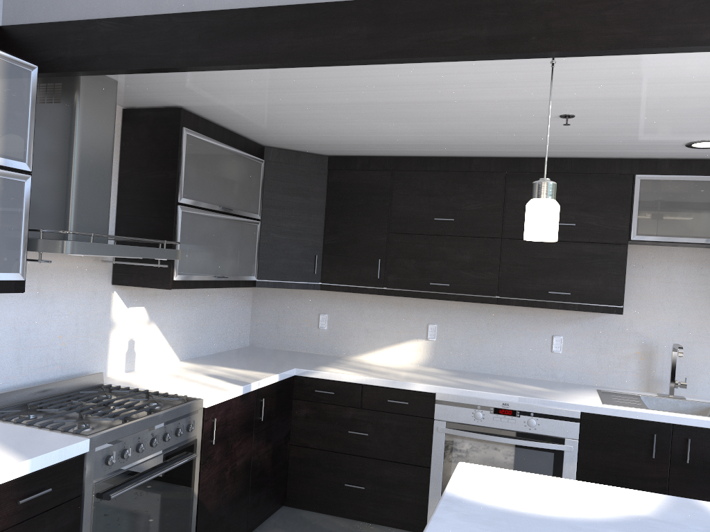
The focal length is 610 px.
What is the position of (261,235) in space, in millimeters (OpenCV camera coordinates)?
(-603, -255, 3946)

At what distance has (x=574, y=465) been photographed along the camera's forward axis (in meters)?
3.31

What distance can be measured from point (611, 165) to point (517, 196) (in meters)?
0.55

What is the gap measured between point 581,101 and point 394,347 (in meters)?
2.28

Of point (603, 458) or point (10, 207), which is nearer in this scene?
point (10, 207)

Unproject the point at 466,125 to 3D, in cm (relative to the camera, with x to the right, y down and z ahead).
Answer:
(56, -75, 307)

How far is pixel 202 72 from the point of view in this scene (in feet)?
8.12

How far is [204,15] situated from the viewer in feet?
6.98

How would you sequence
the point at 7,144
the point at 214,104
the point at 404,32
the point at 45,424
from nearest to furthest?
the point at 404,32
the point at 7,144
the point at 45,424
the point at 214,104

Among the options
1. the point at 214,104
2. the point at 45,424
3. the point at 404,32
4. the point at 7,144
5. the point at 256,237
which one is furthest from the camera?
the point at 256,237

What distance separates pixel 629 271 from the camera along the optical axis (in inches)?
152

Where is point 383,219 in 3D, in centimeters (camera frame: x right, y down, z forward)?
(19, -37, 402)

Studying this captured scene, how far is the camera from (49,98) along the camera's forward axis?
8.89 ft

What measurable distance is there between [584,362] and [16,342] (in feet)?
10.6

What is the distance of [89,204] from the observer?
8.43 feet

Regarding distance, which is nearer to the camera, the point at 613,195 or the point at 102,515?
the point at 102,515

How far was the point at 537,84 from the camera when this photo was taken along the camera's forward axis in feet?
7.70

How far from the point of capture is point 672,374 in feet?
12.1

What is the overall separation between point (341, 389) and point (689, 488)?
6.35 ft

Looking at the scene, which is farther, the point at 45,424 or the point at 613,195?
the point at 613,195

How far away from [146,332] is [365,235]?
4.91ft

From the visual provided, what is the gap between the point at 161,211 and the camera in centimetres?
308

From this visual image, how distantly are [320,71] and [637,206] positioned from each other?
2.16 m
